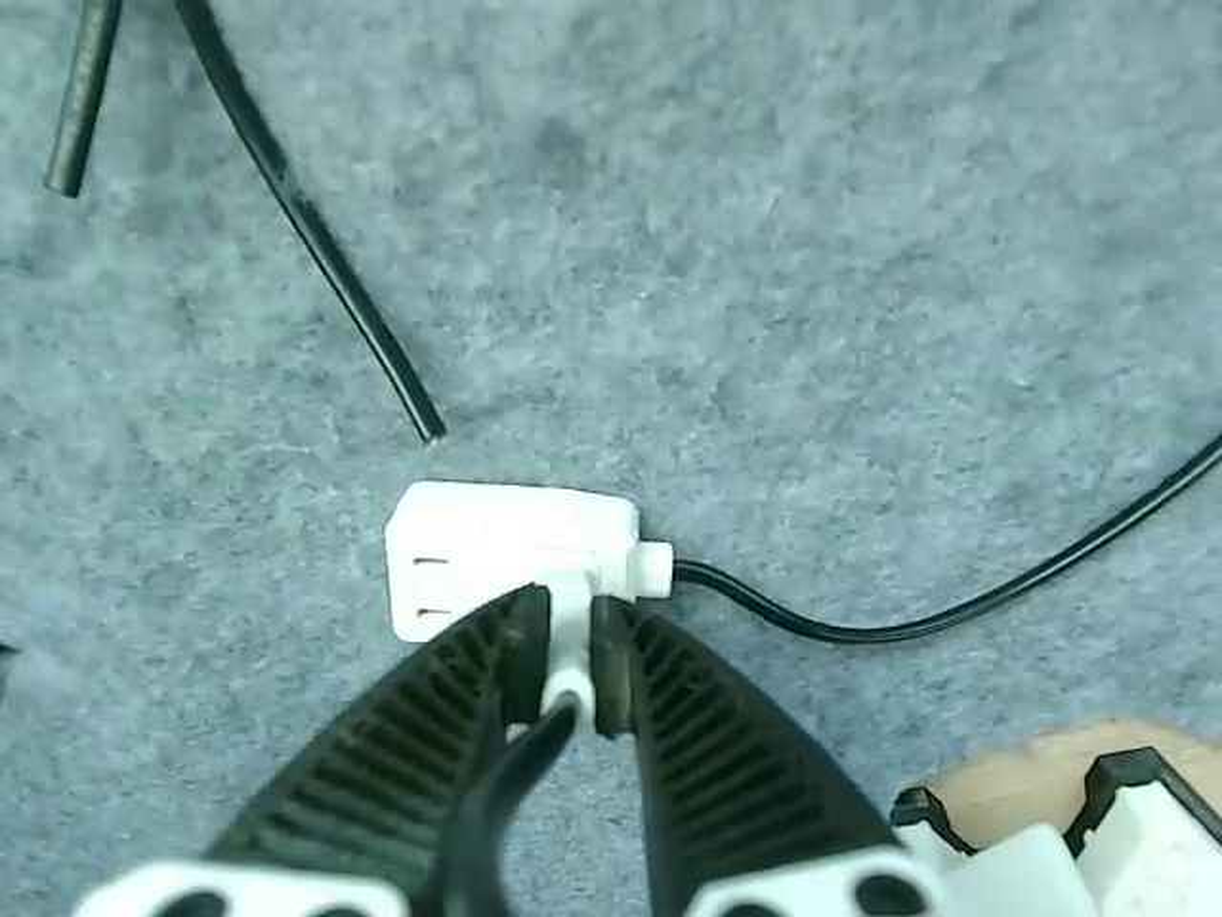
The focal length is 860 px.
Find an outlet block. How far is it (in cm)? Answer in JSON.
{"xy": [501, 543], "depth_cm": 16.2}
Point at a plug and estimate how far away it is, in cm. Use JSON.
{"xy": [560, 673], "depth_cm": 12.0}
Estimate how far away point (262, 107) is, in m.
0.153
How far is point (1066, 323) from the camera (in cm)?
16.3
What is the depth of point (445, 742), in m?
0.095
